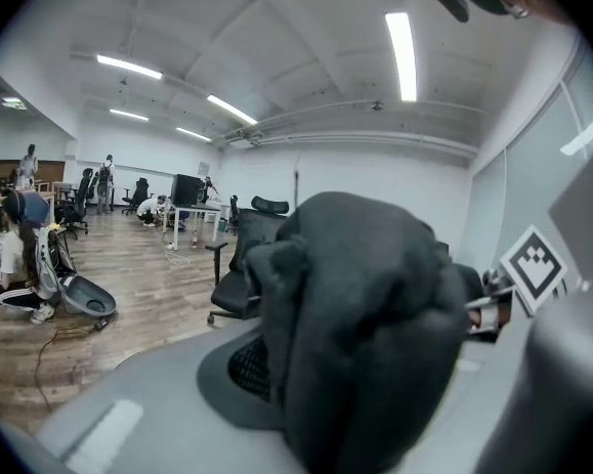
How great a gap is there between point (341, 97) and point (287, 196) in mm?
2713

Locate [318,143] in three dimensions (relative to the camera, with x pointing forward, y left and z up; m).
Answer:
(3.608, -0.562, 2.397)

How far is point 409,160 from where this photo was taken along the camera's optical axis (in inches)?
98.45

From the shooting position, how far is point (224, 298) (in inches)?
33.09

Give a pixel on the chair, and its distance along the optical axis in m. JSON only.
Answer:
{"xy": [235, 273], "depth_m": 1.201}

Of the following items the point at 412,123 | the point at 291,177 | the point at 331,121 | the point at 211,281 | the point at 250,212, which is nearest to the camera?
the point at 250,212

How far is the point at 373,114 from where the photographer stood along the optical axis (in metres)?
2.58

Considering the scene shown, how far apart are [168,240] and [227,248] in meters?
1.21

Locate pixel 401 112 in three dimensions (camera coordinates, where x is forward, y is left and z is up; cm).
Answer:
(224.6, -212.8, 250.1)

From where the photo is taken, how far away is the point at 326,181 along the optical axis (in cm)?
347.5

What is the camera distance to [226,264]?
2271 millimetres

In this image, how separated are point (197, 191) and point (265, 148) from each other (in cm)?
320.2

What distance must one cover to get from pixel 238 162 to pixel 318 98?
3671 mm

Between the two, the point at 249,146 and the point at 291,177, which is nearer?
the point at 291,177

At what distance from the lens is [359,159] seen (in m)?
3.04

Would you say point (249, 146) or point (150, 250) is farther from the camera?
point (249, 146)

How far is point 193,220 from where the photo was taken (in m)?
4.56

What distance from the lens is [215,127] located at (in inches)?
176.26
